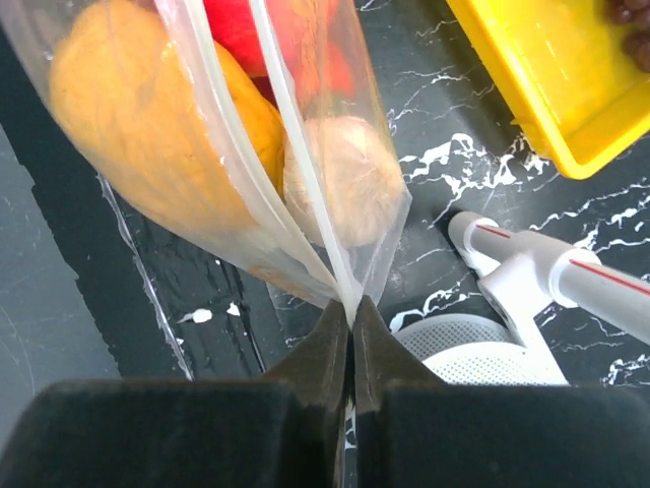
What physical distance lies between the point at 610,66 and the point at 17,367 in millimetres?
595

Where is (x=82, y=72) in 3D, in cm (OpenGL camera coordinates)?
(-6.7, 4.8, -12.7)

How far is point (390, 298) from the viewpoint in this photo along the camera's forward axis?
418 millimetres

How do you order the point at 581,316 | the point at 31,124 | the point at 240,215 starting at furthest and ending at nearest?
the point at 581,316 → the point at 31,124 → the point at 240,215

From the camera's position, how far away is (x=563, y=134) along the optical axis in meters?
0.40

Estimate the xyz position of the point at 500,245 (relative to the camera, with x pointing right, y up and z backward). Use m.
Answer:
(0.125, -0.001, -0.304)

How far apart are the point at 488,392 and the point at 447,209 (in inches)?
15.29

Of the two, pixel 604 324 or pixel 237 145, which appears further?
pixel 604 324

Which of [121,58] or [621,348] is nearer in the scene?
[121,58]

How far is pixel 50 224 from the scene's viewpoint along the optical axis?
1.225 ft

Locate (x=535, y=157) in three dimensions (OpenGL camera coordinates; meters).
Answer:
(0.199, 0.082, -0.401)

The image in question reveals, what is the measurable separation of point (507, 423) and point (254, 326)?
397 mm

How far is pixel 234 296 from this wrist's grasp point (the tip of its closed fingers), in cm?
27.4

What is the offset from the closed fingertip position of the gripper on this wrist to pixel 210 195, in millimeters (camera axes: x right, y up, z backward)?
(-41, 34, 22)

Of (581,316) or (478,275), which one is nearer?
(478,275)

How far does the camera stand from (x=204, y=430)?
0.106ft

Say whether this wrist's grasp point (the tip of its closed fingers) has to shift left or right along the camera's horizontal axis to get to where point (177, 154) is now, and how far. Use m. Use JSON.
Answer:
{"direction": "left", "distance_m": 0.050}

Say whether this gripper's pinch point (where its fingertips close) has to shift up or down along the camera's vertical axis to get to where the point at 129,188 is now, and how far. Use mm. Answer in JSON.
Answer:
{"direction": "up", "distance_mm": 38}

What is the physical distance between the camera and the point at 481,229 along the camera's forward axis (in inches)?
13.56

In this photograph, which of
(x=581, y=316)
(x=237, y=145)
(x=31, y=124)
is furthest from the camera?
(x=581, y=316)

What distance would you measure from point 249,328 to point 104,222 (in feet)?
0.50

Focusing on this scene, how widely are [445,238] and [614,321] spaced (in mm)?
221

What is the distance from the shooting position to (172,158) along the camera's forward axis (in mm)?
126

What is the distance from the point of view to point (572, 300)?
0.762ft

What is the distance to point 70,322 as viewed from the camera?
1.291ft

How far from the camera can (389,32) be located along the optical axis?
1.195 ft

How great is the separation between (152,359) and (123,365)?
26 mm
